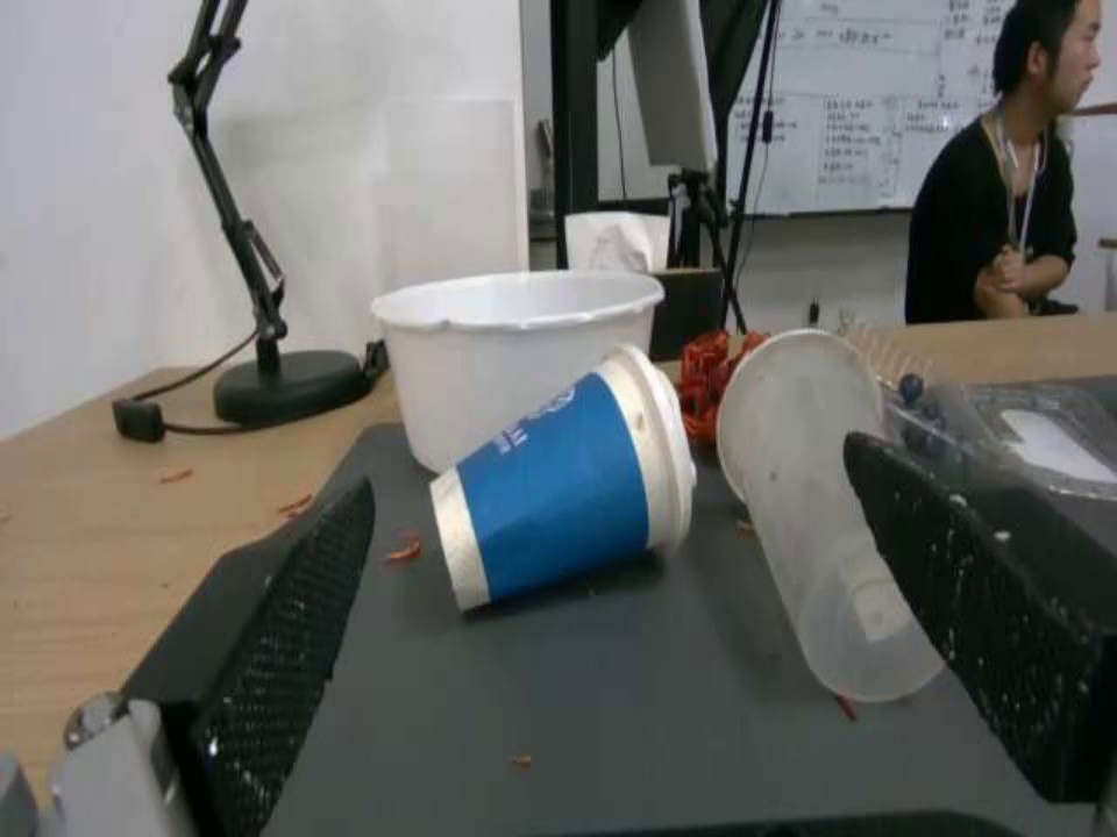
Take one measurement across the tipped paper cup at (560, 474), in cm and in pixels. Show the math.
Real size ≈ 12.3 cm
Opposite edges: (434, 512), (687, 438)
Size in pixels = √((687 - 434)² + (512 - 438)²) = 264 px
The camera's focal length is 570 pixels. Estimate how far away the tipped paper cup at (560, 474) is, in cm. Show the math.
Distance = focal length × real size / size in pixels = 570 × 12.3 / 264 = 26.6 cm
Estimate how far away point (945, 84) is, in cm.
239.0
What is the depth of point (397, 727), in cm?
22.3
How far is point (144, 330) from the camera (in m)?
0.719
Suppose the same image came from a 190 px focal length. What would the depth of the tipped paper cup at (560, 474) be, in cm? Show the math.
Distance = focal length × real size / size in pixels = 190 × 12.3 / 264 = 8.9 cm
